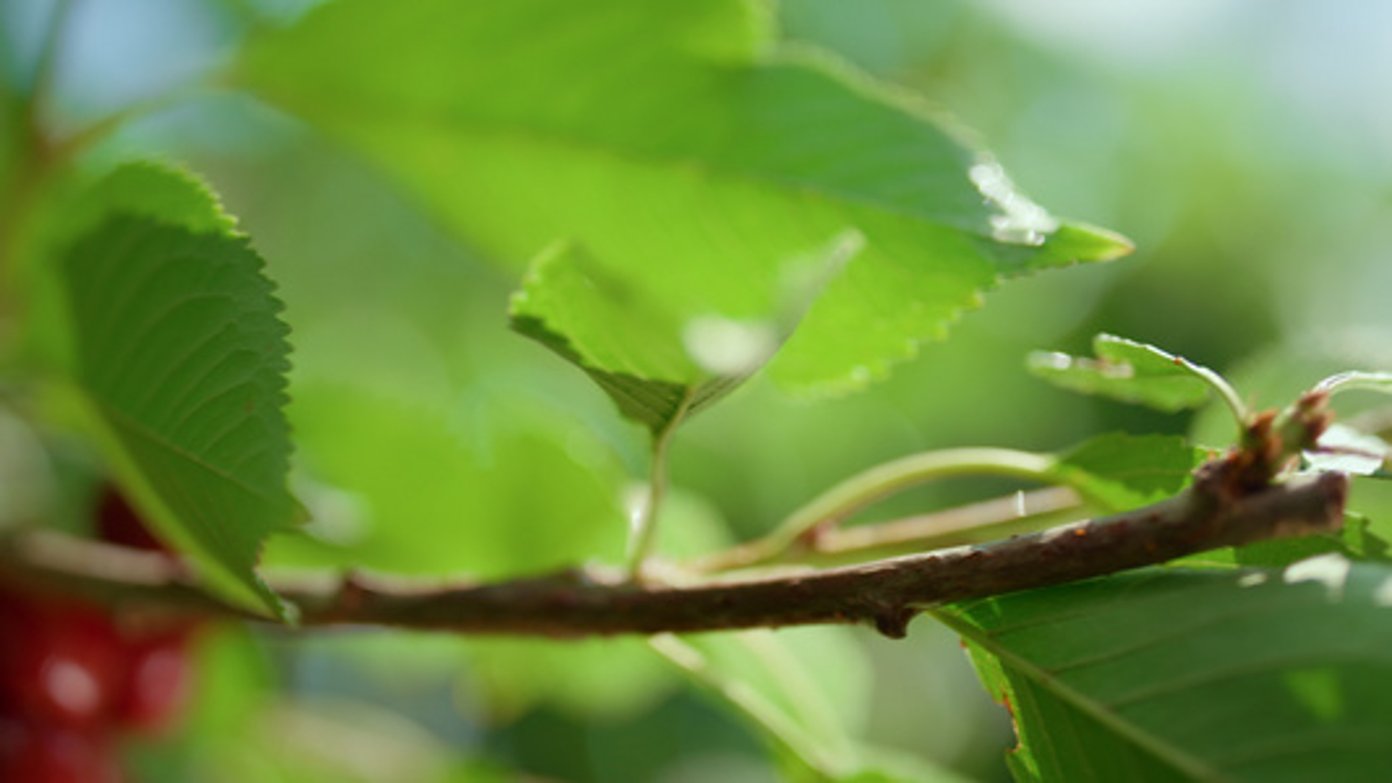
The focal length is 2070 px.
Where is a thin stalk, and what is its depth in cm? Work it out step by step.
Pixel: (878, 491)
Edge pixels: (693, 565), (1045, 455)
Size in the image = √((1045 - 693)² + (565 - 455)²) = 369 px
Physical size ≈ 4.1 cm
Depth = focal length × physical size / size in the image = 2070 × 4.1 / 369 = 23.0 cm
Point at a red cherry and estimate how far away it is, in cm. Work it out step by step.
Pixel: (155, 682)
Edge pixels: (139, 729), (176, 632)
Size in the image = √((176 - 139)² + (729 - 632)²) = 104 px
Physical size ≈ 1.6 cm
Depth = focal length × physical size / size in the image = 2070 × 1.6 / 104 = 31.8 cm
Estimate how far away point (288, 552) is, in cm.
28.5
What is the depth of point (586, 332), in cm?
19.1
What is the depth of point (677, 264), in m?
0.254
